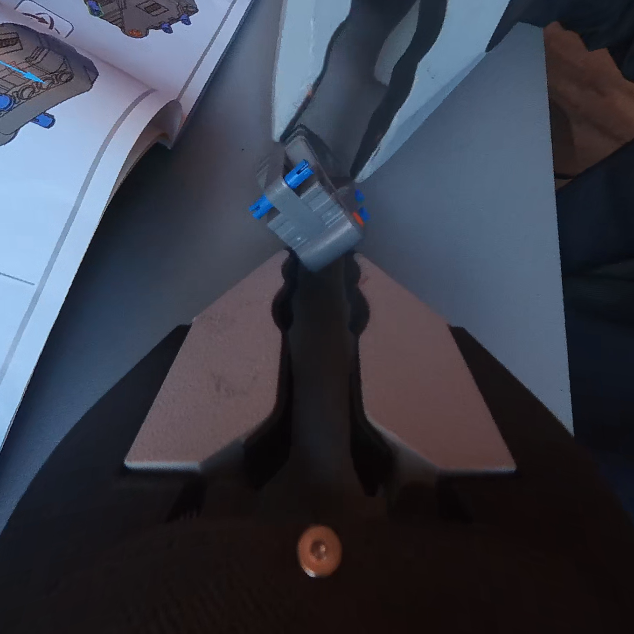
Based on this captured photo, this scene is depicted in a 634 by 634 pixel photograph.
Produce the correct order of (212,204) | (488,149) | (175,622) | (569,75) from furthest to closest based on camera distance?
(569,75) → (488,149) → (212,204) → (175,622)

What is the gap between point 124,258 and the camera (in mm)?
127

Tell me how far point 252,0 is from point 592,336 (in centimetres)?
27.5

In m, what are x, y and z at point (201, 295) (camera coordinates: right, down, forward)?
(-0.042, -0.009, 0.137)

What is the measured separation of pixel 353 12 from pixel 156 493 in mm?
238

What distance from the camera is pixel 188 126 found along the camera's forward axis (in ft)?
0.474

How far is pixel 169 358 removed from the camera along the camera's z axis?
87mm

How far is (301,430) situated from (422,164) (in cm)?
14.7

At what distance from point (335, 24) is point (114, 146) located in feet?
0.254

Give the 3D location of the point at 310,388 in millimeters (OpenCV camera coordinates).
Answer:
(-3, 27, 148)

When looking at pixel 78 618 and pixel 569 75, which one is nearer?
pixel 78 618

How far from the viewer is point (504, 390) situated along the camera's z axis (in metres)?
0.079

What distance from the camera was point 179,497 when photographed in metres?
0.062

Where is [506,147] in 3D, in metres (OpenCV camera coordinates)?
(0.119, -0.107, 0.226)

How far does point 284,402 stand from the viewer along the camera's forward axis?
0.254ft

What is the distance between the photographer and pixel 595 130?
1.798 m

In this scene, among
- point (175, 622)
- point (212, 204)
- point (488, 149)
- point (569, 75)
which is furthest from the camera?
point (569, 75)

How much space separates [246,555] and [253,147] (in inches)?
5.79

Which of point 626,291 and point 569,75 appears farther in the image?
point 569,75

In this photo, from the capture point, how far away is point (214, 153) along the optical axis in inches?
5.80

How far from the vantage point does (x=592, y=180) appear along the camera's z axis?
0.282m

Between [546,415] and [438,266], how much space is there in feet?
0.402

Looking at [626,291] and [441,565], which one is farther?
[626,291]
